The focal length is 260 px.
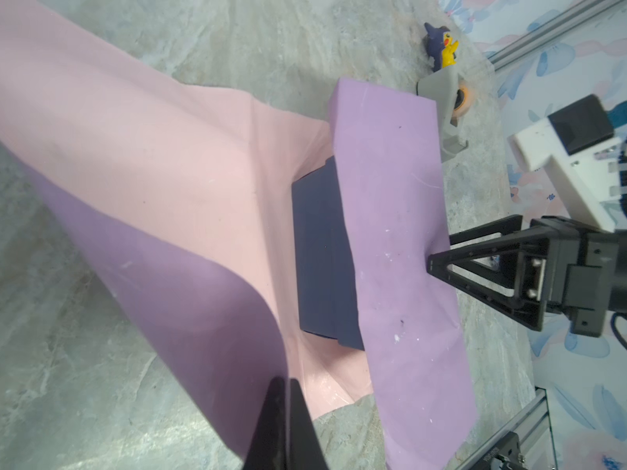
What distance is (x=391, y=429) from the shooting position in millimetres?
168

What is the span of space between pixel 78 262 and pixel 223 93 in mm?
158

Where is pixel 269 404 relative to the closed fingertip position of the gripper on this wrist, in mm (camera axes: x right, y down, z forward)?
(-3, -6, -16)

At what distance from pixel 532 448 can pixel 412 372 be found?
0.56m

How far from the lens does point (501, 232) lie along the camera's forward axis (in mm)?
272

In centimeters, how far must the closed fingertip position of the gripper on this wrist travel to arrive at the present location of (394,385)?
11.6

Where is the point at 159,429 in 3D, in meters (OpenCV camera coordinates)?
(-0.098, 0.116, 0.156)

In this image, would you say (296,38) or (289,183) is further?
(296,38)

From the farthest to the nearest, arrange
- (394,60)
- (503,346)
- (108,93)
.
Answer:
1. (503,346)
2. (394,60)
3. (108,93)

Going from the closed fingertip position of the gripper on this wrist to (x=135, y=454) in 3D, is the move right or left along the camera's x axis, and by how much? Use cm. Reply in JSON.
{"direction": "left", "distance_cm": 9.7}

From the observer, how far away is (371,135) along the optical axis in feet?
0.68

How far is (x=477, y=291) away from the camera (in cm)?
22.3

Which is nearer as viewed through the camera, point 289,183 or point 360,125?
point 360,125

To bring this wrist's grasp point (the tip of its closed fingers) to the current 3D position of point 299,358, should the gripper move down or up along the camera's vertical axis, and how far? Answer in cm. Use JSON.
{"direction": "down", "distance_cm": 4.8}

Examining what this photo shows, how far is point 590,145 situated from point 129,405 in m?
0.34

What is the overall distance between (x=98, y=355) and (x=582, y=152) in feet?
1.11

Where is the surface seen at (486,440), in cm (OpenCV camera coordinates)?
(26.8, 29.9, 43.4)

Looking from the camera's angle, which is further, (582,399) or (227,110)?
(582,399)

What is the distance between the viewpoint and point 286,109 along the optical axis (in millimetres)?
258

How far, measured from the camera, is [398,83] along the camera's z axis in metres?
0.40

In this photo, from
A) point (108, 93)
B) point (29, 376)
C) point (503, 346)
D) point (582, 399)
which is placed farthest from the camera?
point (582, 399)

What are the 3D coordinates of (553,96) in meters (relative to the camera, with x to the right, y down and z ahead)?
(0.535, -0.292, 0.660)

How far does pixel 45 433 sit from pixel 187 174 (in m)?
0.16

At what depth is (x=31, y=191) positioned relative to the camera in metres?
0.13

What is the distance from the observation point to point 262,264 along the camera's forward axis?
0.22m

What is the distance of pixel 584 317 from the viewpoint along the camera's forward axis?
0.19 m

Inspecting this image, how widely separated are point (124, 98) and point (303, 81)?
0.17 m
